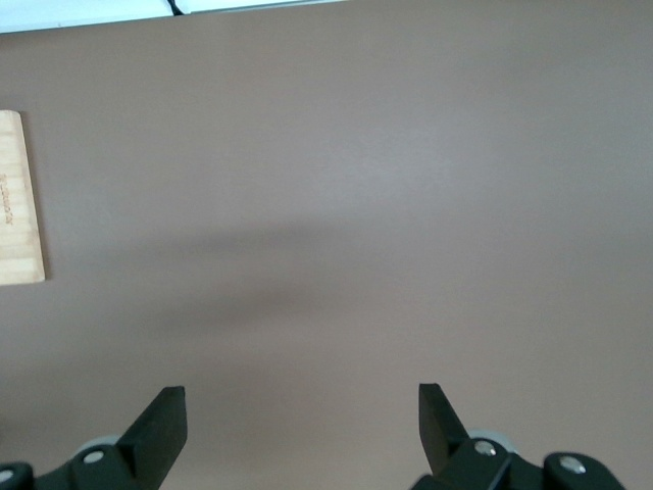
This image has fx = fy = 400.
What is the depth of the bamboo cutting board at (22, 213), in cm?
56.3
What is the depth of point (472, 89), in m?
0.546
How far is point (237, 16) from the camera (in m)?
0.532
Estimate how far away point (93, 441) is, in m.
0.603
